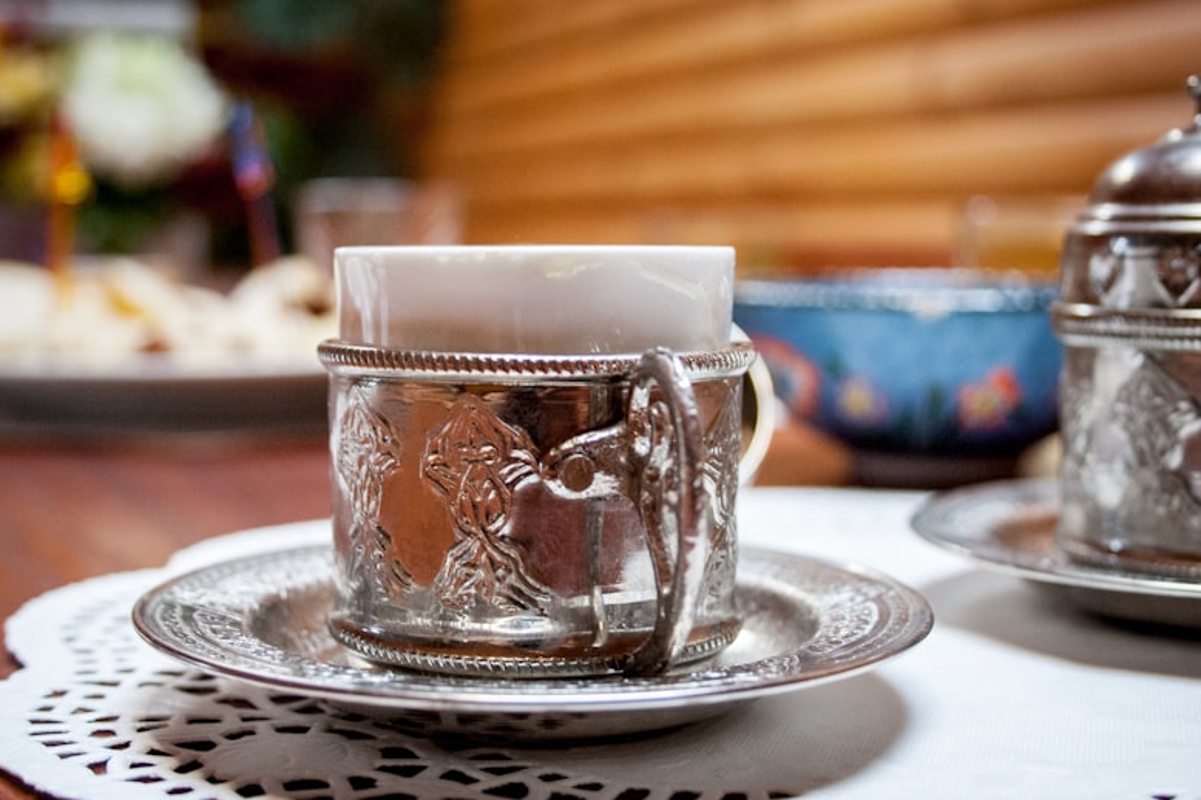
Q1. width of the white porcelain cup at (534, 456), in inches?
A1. Maybe 2.5 in.

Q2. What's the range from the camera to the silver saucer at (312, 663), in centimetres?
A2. Around 30.9 cm.

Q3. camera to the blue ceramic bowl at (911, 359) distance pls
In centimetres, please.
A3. Its depth is about 56.4 cm.

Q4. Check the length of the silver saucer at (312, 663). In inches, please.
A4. 4.5 in.

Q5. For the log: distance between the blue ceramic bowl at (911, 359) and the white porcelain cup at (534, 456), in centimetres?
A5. Looks like 26.3 cm.

